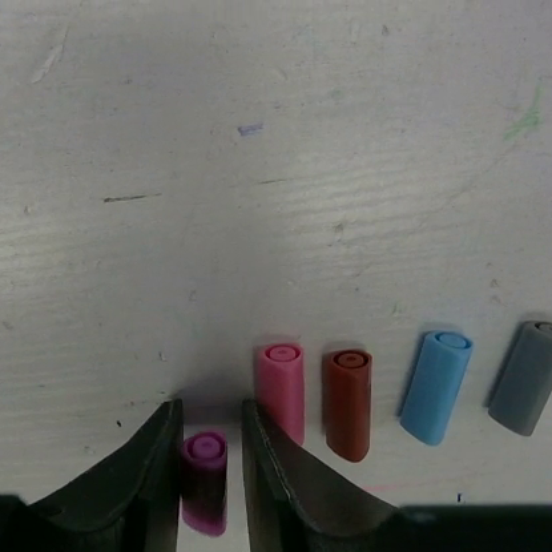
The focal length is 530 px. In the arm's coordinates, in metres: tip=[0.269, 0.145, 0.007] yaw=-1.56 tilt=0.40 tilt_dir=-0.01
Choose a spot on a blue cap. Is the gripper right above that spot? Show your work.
Blue cap: pixel (446, 351)
Going straight down, the gripper lands at: (210, 390)
Offset right in the image ≈ 0.060 m
Offset up in the image ≈ 0.016 m
Image right, in the arm's axes = (cos(yaw), sin(yaw)) = (cos(-1.56), sin(-1.56)) = (0.011, -1.000)
Image up, in the arm's axes = (-sin(yaw), cos(yaw)) = (1.000, 0.011)
Move = offset right × image right + offset up × image up = 0.060 × (0.011, -1.000) + 0.016 × (1.000, 0.011) = (0.017, -0.060) m
Target = tip + move = (0.269, 0.145) + (0.017, -0.060) = (0.286, 0.085) m
Length of the move = √(0.017² + (-0.060)²) = 0.062 m
Lined up (within 0.02 m)? 0.062 ≥ 0.02, so no
